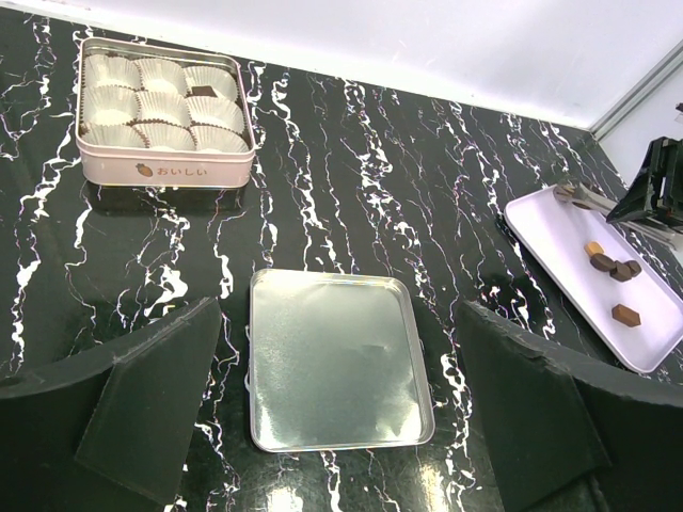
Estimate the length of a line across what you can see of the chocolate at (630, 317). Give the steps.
Real size ≈ 4.2 cm
Opposite edges: (613, 309), (640, 323)
Size in pixels = sqrt((640 - 613)^2 + (323 - 309)^2) = 30 px
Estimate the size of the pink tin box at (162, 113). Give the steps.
Real size ≈ 18.7 cm
Opposite edges: (77, 110), (248, 117)
Size in pixels = sqrt((248 - 77)^2 + (117 - 110)^2) = 171 px
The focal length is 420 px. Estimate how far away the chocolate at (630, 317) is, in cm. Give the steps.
Distance from the camera = focal length * real size / size in pixels = 420 * 4.2 / 30 = 58.8 cm
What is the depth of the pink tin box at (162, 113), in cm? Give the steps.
Distance from the camera = focal length * real size / size in pixels = 420 * 18.7 / 171 = 45.9 cm
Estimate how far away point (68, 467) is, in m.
0.068
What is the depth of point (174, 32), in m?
0.619
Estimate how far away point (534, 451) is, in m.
0.092
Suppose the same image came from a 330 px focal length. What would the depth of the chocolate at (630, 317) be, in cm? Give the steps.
Distance from the camera = focal length * real size / size in pixels = 330 * 4.2 / 30 = 46.2 cm
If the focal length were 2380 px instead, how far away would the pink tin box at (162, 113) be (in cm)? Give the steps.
Distance from the camera = focal length * real size / size in pixels = 2380 * 18.7 / 171 = 260.3 cm
